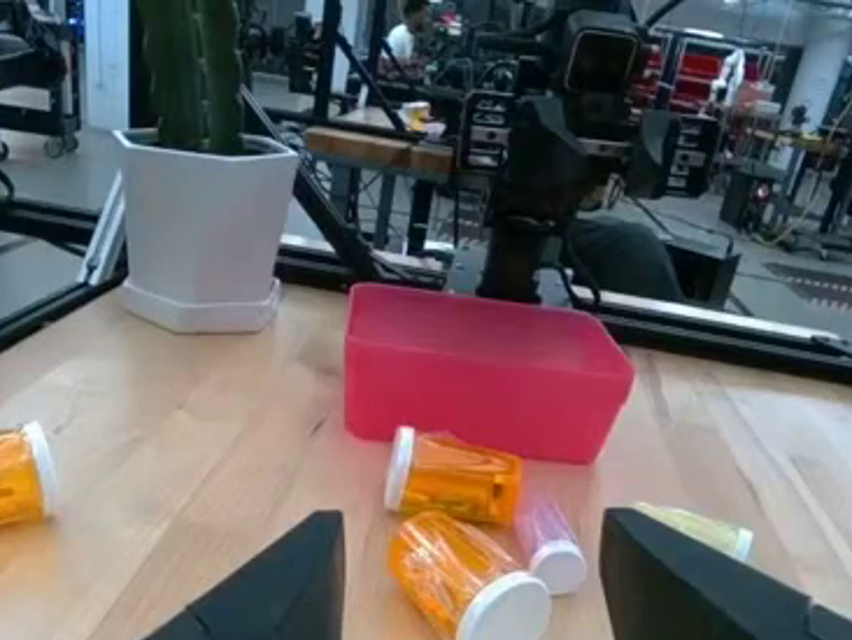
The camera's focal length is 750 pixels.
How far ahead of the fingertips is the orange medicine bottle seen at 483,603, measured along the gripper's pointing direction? 15.2 cm.
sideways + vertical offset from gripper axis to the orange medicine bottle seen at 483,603 Right: 1.5 cm, then down: 11.4 cm.
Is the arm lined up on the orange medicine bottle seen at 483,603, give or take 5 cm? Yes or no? No.
